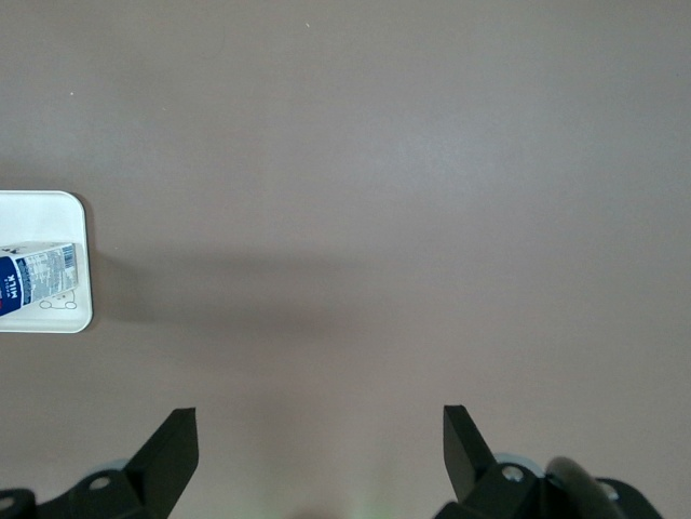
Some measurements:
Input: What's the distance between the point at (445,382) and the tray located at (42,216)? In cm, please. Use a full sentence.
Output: Between the point at (445,382) and the tray located at (42,216), the distance is 67 cm.
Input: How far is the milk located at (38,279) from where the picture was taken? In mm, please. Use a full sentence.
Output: Measured from the camera, the milk located at (38,279) is 559 mm away.
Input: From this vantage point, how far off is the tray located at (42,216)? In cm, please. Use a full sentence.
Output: Looking through the camera, the tray located at (42,216) is about 63 cm away.
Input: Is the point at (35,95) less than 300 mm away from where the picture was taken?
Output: No.
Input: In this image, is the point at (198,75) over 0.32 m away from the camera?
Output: Yes.
